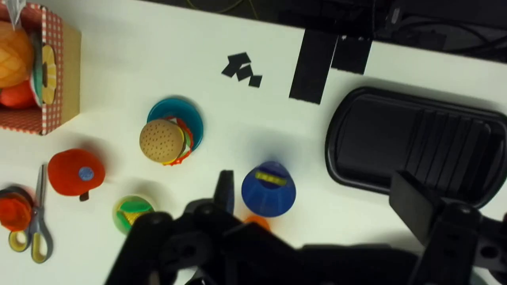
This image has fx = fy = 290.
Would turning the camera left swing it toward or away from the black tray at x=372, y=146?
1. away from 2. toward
1
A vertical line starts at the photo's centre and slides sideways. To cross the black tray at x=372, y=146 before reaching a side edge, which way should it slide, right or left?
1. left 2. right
2
